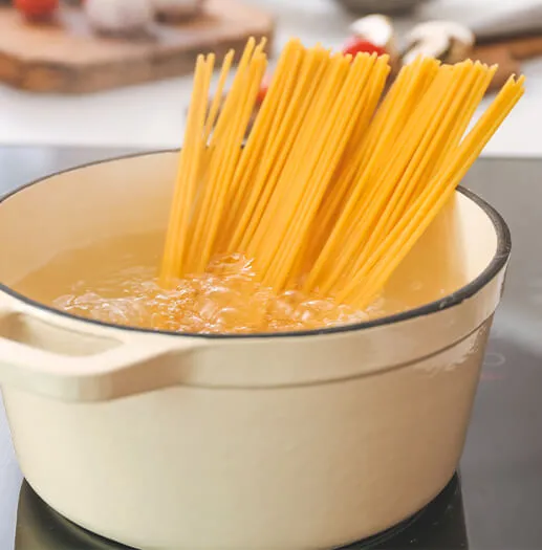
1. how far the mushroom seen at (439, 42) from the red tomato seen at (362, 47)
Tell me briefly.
Somewhere around 75 millimetres.
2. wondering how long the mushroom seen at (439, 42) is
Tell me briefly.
Estimated 48 millimetres.
